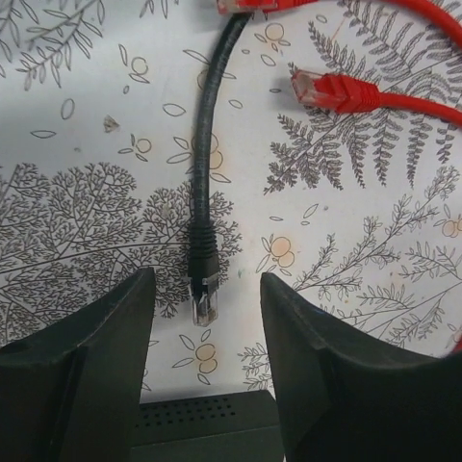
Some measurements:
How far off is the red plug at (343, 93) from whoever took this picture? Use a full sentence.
From where the picture was taken, the red plug at (343, 93) is about 14.9 cm away.
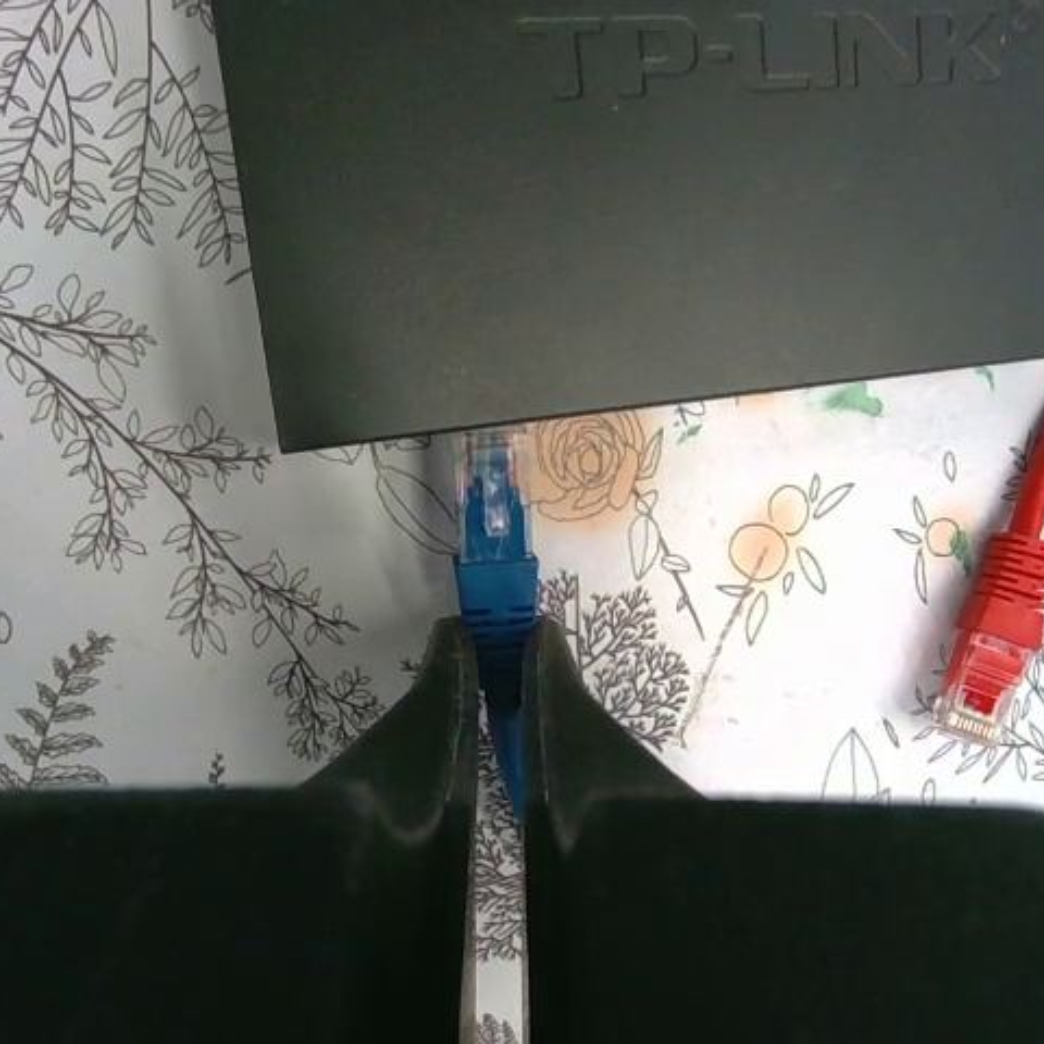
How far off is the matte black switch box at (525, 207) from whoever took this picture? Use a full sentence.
From where the picture was taken, the matte black switch box at (525, 207) is about 12.0 cm away.
